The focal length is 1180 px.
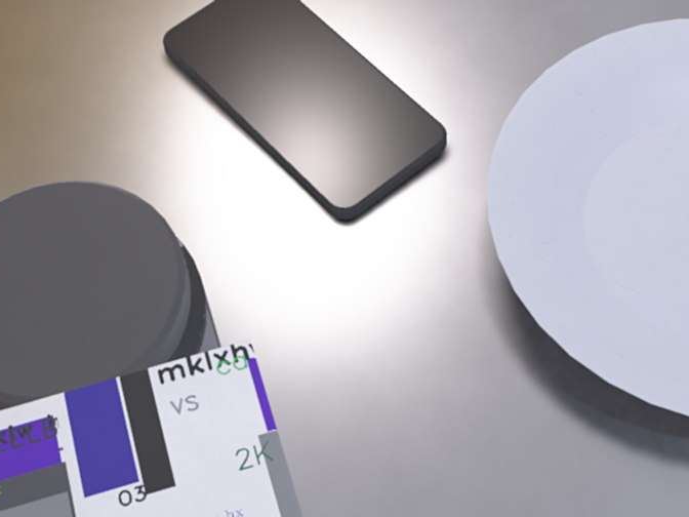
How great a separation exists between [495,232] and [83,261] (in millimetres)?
204

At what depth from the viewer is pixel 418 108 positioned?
55.5 centimetres

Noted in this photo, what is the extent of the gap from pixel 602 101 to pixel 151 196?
0.699 feet

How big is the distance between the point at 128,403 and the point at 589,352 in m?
0.248

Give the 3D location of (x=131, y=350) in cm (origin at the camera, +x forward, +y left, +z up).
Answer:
(33.8, 6.1, -2.6)

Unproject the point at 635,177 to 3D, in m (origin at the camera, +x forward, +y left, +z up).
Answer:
(0.535, -0.131, 0.036)

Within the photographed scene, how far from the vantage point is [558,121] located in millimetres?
538

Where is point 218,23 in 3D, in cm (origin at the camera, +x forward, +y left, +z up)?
(58.6, 6.2, 11.7)

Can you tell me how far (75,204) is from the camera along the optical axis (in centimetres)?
36.5

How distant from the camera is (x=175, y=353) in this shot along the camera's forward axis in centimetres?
35.5

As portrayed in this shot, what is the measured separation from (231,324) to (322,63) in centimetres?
14.3

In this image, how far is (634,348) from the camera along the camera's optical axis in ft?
1.587

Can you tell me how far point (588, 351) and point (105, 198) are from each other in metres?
0.210

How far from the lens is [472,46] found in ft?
1.912

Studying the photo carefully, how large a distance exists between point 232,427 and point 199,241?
269 millimetres

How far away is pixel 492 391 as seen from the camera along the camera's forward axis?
1.605 feet

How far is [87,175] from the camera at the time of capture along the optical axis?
0.552 metres

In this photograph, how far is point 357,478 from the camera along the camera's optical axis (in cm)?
47.2
